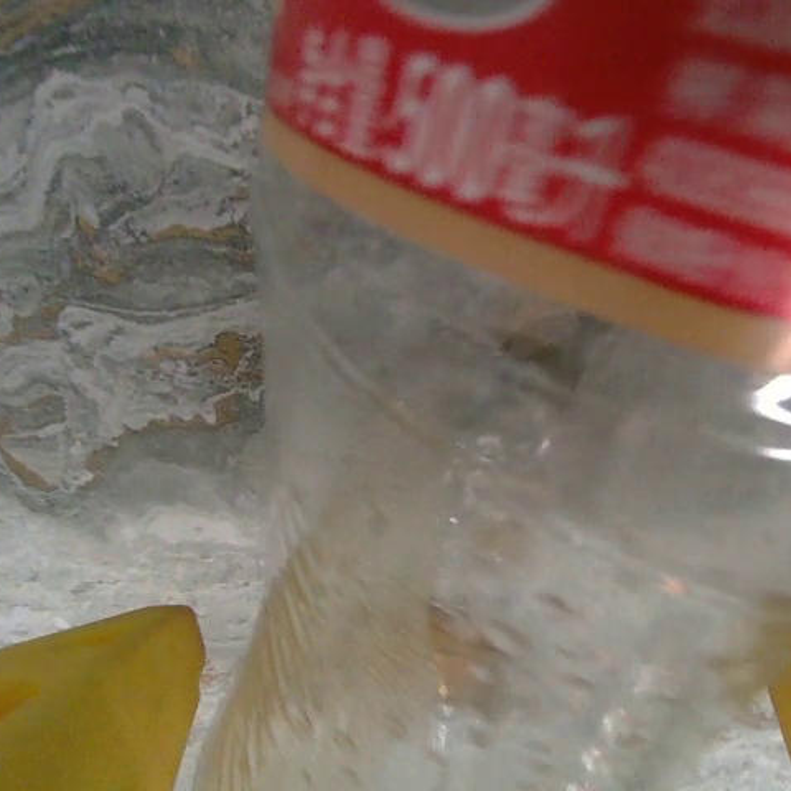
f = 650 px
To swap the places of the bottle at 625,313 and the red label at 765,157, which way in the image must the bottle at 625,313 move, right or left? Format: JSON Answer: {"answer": "right"}
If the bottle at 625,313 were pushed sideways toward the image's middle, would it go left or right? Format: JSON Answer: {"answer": "left"}
